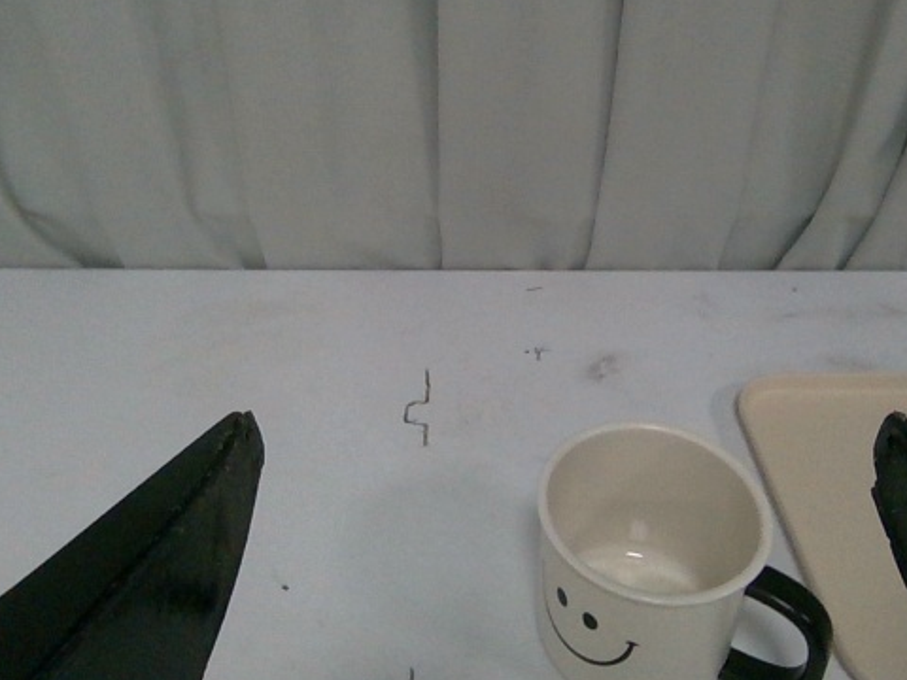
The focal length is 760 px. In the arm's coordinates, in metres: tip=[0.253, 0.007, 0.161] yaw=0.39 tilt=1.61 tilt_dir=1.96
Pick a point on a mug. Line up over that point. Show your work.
Mug: pixel (650, 569)
Spot straight below the gripper: below the image
Gap right in the image ≈ 0.083 m
Gap up in the image ≈ 0.185 m
Image right, in the arm's axes = (cos(yaw), sin(yaw)) = (cos(0.39), sin(0.39)) = (0.925, 0.380)
Image up, in the arm's axes = (-sin(yaw), cos(yaw)) = (-0.380, 0.925)
Move = gap right × image right + gap up × image up = 0.083 × (0.925, 0.380) + 0.185 × (-0.380, 0.925) = (0.006, 0.203) m
Target = tip + move = (0.253, 0.007) + (0.006, 0.203) = (0.259, 0.210) m
Distance to move = √(0.006² + 0.203²) = 0.203 m
Already lined up (within 0.02 m)? 0.203 ≥ 0.02, so no
